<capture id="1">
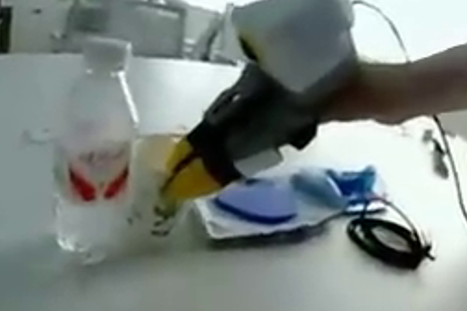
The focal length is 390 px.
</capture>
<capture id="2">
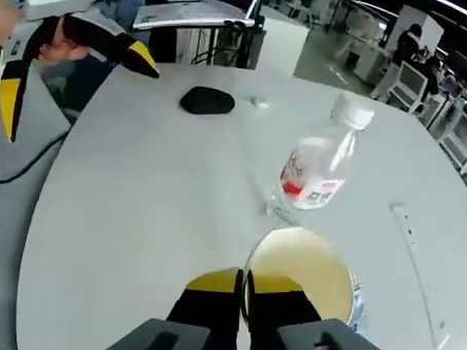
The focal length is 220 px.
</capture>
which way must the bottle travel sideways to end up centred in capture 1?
right
